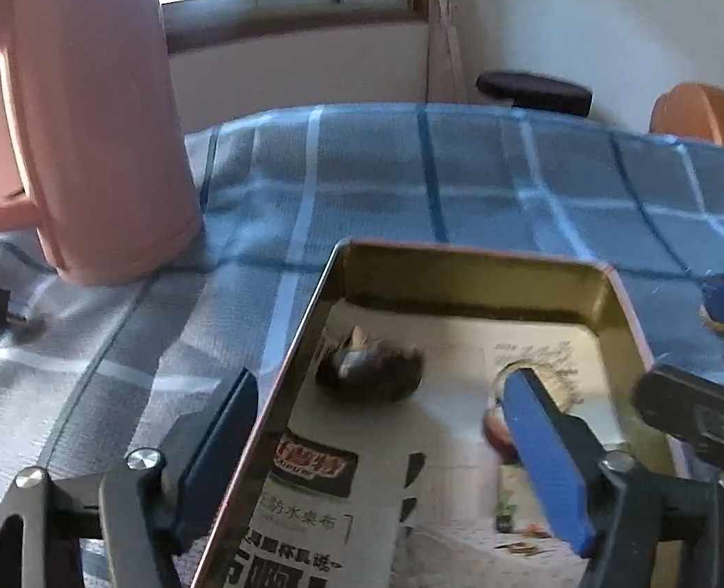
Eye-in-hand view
Estimate how far from the lens the spot at column 40, row 194 is. In cm, please. 22.9
Which object lies further away from the lens, the spot at column 616, row 118 or the spot at column 36, row 393? spot at column 616, row 118
I'd like to know how much farther the spot at column 209, row 213 is than the spot at column 272, row 539 from where the camera is. In cm, please. 21.3
I'd like to know which is nearer the camera: the spot at column 227, row 224 or the spot at column 438, row 306. spot at column 438, row 306
Estimate how far the spot at column 209, row 213 lies from the spot at column 36, row 393 in the physical scene. In cm, please. 21.6
